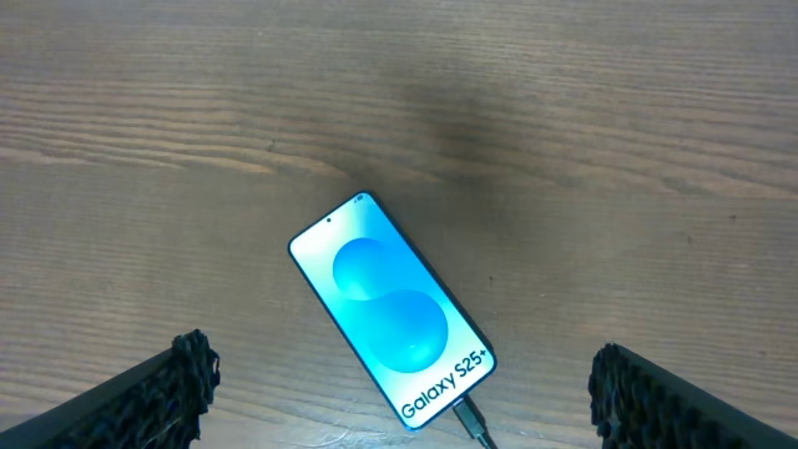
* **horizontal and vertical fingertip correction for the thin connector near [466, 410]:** Right by 4cm, then down by 15cm
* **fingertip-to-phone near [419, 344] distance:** 18cm
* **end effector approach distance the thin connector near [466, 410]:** 11cm
